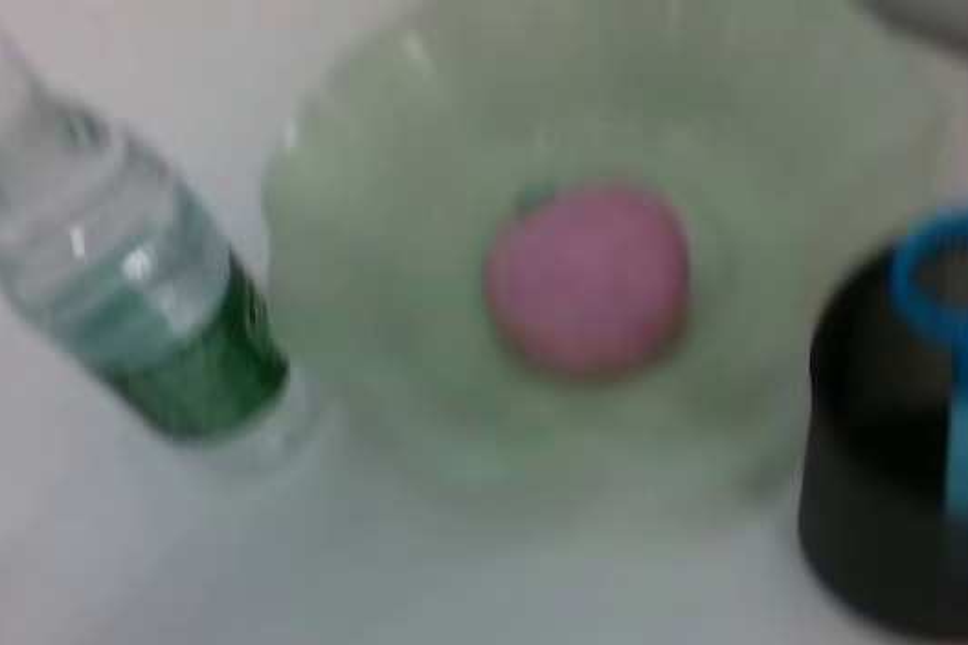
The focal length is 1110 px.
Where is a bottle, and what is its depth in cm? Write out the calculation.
Position in the image: (89, 234)
Edges: (15, 310), (169, 170)
Span in the image = √((169 − 15)² + (310 − 170)²) = 208 px
Real span ≈ 5.7 cm
Distance from the camera = focal length × real span / span in the image = 1110 × 5.7 / 208 = 30.4 cm
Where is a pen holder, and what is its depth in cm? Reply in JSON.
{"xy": [934, 577], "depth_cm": 26.7}
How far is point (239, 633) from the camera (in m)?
0.362
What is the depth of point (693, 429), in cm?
35.9
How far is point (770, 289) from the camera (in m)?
0.374
